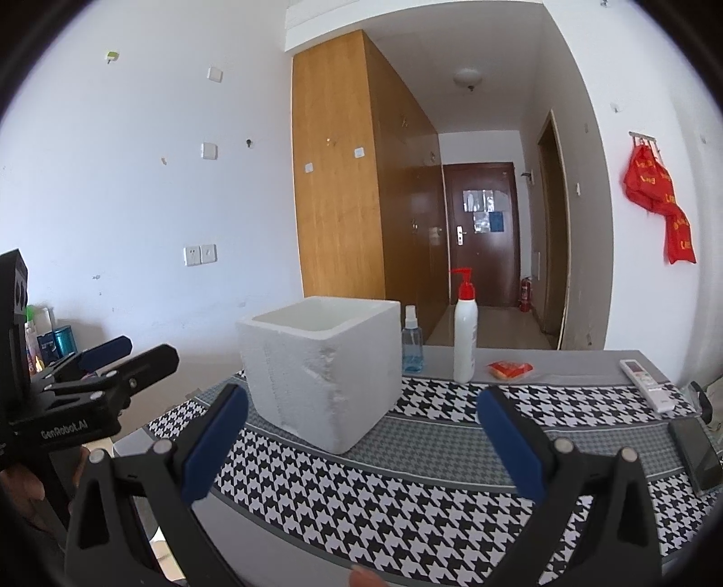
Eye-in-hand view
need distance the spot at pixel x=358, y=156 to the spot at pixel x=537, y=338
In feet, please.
7.7
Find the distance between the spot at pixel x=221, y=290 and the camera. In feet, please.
4.1
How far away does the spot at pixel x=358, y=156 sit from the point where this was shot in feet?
4.8
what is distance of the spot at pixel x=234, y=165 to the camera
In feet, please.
4.0
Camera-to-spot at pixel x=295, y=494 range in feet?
0.8
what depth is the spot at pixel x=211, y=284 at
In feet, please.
3.9
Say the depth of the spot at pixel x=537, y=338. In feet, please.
7.8
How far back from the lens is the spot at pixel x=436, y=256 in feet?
9.8
